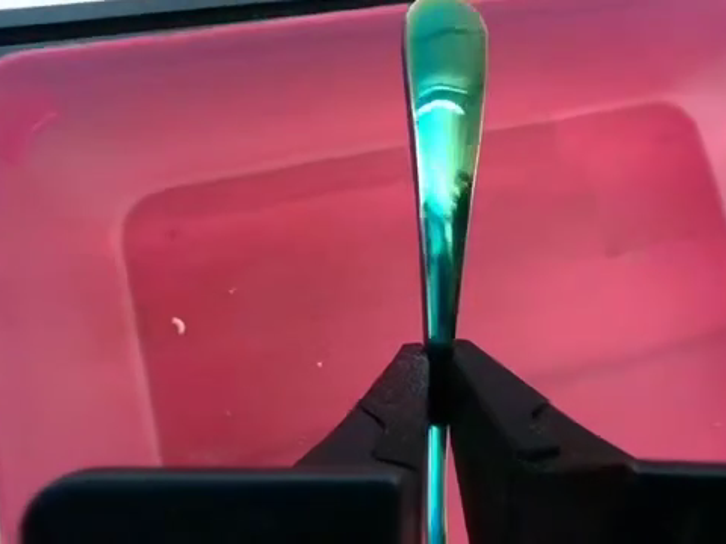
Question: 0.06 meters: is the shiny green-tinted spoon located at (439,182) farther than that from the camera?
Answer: Yes

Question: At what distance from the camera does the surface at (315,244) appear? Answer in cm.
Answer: Looks like 16.8 centimeters.

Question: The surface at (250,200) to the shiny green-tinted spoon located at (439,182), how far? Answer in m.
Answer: It comes to 0.084 meters.

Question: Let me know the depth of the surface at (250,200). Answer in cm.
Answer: That's 16.7 centimeters.

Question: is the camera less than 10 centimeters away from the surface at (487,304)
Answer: No

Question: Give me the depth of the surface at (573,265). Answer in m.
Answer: 0.180 meters from the camera.

